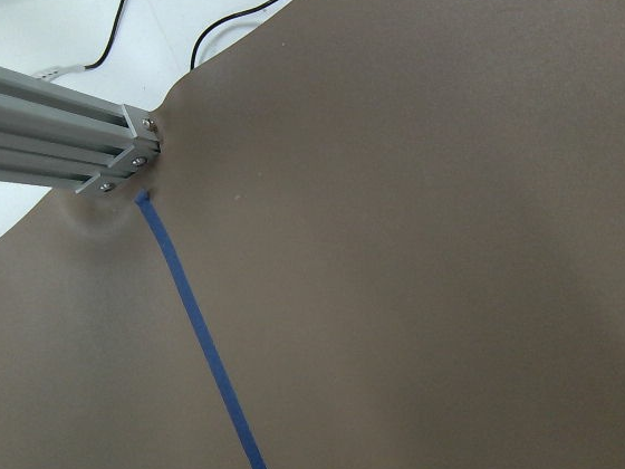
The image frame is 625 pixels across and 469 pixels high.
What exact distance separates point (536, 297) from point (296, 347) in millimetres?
140

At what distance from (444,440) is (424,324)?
0.204 ft

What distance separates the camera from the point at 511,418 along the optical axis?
0.259 metres

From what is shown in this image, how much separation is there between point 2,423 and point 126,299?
0.561ft

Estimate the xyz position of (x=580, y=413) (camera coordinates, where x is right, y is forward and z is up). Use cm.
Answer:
(13.0, 24.6, -8.7)

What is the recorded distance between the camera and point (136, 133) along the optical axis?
332 mm

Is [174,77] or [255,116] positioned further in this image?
[174,77]

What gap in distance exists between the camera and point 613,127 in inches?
9.53

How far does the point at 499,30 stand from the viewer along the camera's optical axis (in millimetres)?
266

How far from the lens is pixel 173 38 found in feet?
1.606

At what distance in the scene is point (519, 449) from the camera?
0.258 metres

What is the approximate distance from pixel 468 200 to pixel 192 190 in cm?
18.0

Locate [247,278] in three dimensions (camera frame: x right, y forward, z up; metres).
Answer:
(-0.041, 0.328, -0.028)

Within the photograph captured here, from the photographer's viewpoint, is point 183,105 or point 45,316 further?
point 45,316

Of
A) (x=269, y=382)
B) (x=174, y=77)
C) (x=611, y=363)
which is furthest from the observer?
(x=174, y=77)

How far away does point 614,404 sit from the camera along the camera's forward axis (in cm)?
24.0

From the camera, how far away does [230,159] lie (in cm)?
33.5

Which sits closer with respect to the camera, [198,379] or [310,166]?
[310,166]

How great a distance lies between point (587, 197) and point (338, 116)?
0.463ft

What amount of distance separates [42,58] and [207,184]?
1.172 ft

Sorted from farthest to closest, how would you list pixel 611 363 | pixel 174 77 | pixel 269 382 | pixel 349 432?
pixel 174 77
pixel 269 382
pixel 349 432
pixel 611 363

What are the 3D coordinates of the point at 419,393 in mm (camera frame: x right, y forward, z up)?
(58, 280, -87)

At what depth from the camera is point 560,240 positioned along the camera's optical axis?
0.824ft
